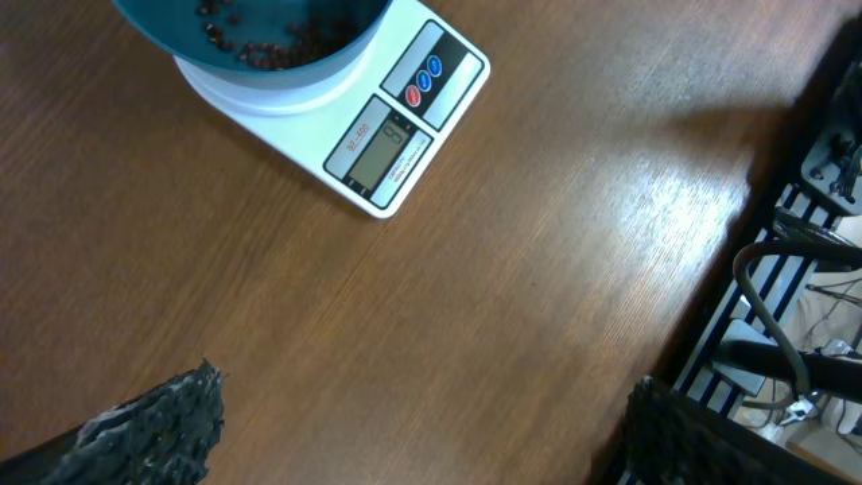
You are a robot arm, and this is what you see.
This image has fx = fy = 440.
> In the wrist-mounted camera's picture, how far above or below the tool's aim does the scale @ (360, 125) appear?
0.3 in up
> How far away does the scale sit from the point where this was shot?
12.5 in
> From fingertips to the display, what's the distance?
10.1 in
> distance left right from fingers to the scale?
2.0 in left
